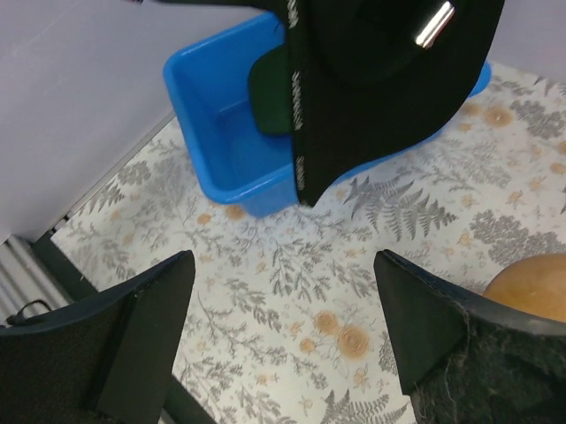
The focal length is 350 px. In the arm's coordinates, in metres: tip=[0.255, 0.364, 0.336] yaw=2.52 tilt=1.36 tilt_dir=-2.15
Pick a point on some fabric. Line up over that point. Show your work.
Fabric: pixel (286, 339)
Going straight down, the gripper lands at: (337, 350)
Error right in the image ≈ -0.066 m
Error up in the image ≈ 0.014 m
Image right, in the arm's axes = (cos(yaw), sin(yaw)) = (cos(2.52), sin(2.52)) = (-0.813, 0.582)
Image up, in the arm's axes = (-sin(yaw), cos(yaw)) = (-0.582, -0.813)
Move = error right * image right + error up * image up = -0.066 * (-0.813, 0.582) + 0.014 * (-0.582, -0.813) = (0.046, -0.050) m
Target = tip + move = (0.255, 0.364) + (0.046, -0.050) = (0.301, 0.314) m
Distance to move = sqrt(0.046^2 + (-0.050)^2) = 0.068 m
Lined up to begin with (within 0.02 m)? 0.068 >= 0.02, so no
